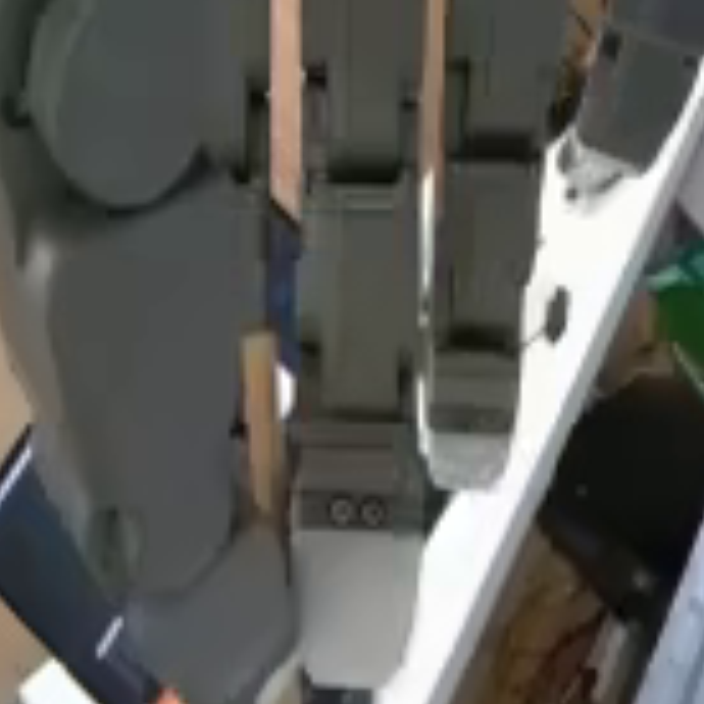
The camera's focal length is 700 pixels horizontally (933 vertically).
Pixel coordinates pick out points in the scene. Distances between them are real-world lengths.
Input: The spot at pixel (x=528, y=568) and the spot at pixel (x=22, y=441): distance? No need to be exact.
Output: 137 cm
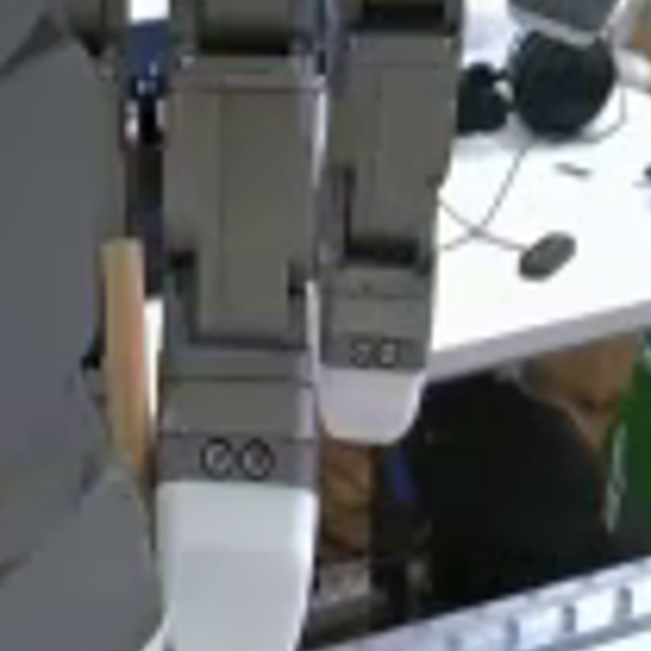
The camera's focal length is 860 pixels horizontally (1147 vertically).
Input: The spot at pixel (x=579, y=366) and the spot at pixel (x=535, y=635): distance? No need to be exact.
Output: 180 cm
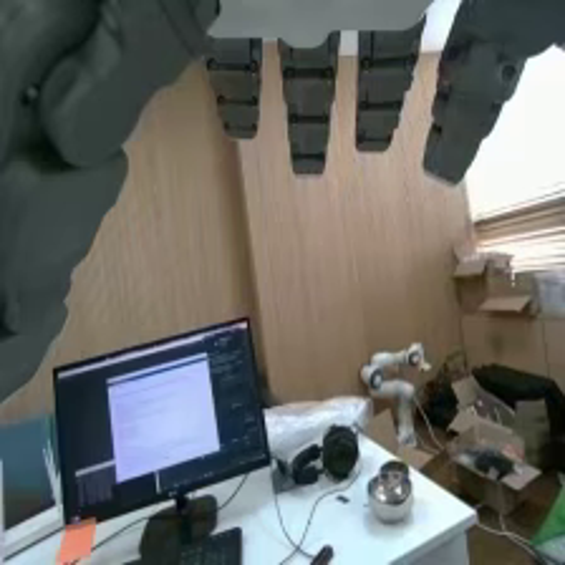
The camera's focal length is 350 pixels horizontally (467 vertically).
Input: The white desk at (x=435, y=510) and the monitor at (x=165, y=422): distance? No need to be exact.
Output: 71 cm
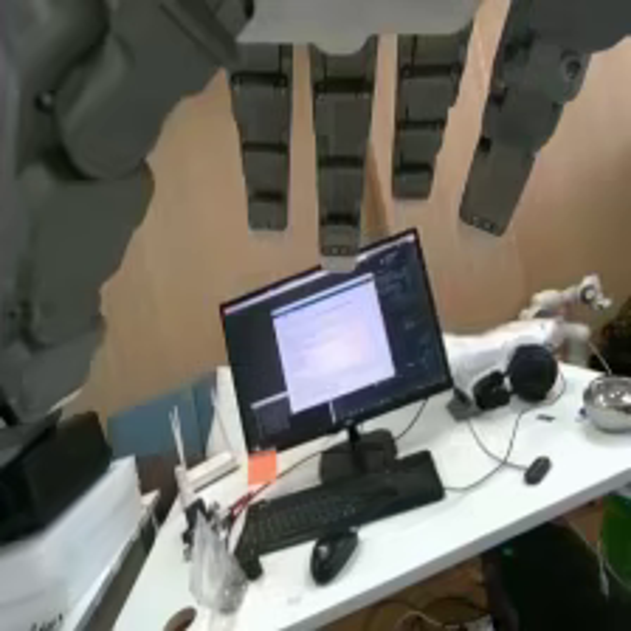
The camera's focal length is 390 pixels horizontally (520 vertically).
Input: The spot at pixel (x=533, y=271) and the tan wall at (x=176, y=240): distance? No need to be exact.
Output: 250 cm
